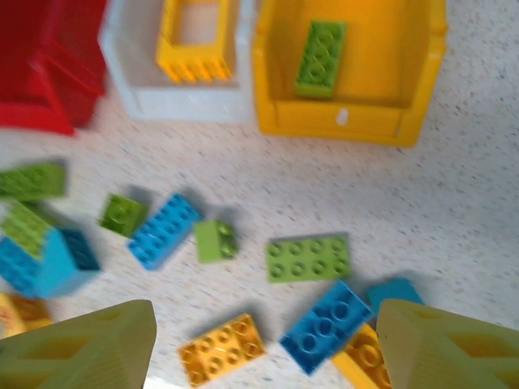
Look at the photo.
Query: If the image were wrongly displayed as its mirror image, which way would one look from the blue brick seen at column 324, row 324 to find the orange-yellow brick seen at column 221, row 348, left or right?
a) right
b) left
Result: a
Query: In a sideways sweep starting at the far left edge of the camera view, does the gripper line up with the green brick seen at column 320, row 55 before or after its current spot?
a) after
b) before
Result: a
Query: If you cropped inward from the right edge of this photo, which would be cut off first, the green brick seen at column 320, row 55 or the orange-yellow brick seen at column 221, row 348?
a) the green brick
b) the orange-yellow brick
Result: a
Query: From the wrist camera's view, if the gripper slides right, is it moving away from or toward the blue brick seen at column 324, row 324?
a) away from
b) toward
Result: b
